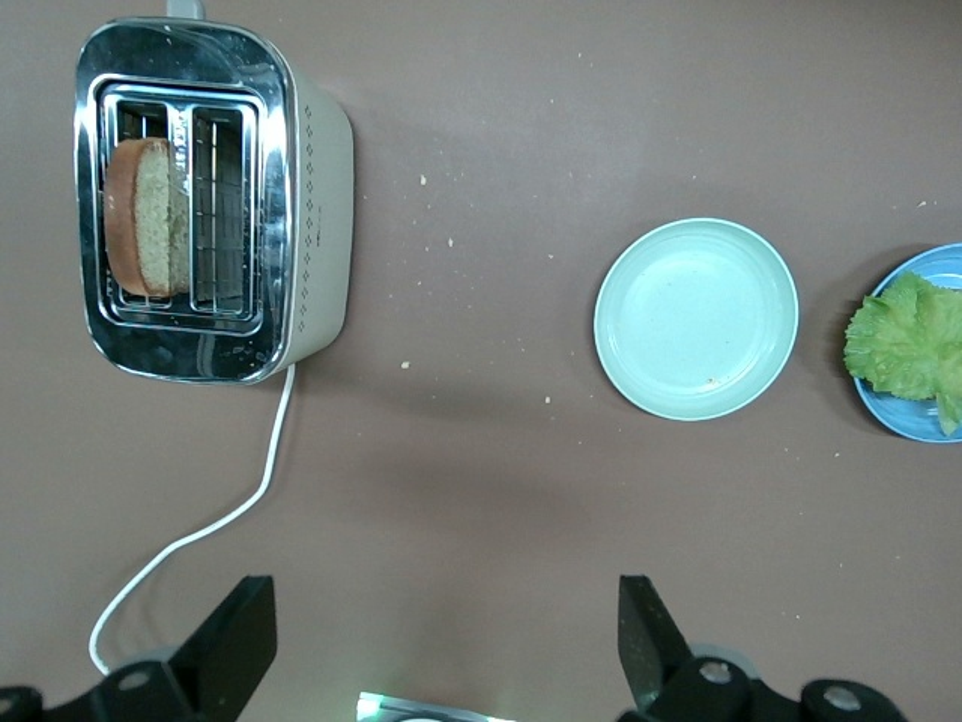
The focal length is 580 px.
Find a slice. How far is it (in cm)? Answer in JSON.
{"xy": [145, 199], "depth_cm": 36.8}
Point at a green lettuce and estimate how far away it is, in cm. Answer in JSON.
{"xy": [904, 337], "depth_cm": 54.6}
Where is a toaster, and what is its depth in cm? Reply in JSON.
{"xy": [262, 142], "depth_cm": 39.3}
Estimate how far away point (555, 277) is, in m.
0.583
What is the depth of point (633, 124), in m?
0.554
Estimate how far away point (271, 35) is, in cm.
54.9
